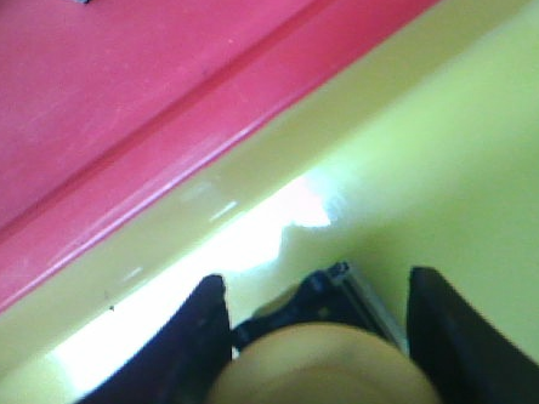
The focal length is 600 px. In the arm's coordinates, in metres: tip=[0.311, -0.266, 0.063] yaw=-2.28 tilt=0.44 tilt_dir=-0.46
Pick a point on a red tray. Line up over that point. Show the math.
Red tray: pixel (73, 112)
Going straight down, the gripper lands at: (329, 319)
Offset right in the picture ≈ -0.078 m
Offset up in the picture ≈ 0.049 m
Picture right, in the arm's axes = (cos(yaw), sin(yaw)) = (cos(-2.28), sin(-2.28)) = (-0.651, -0.759)
Picture up, in the arm's axes = (-sin(yaw), cos(yaw)) = (0.759, -0.651)
Move = offset right * picture right + offset up * picture up = -0.078 * (-0.651, -0.759) + 0.049 * (0.759, -0.651) = (0.088, 0.027) m
New position = tip + move = (0.311, -0.266) + (0.088, 0.027) = (0.399, -0.239) m
Distance to move = sqrt(0.088^2 + 0.027^2) = 0.092 m
Lined up before moving (within 0.02 m)? 0.092 >= 0.02, so no
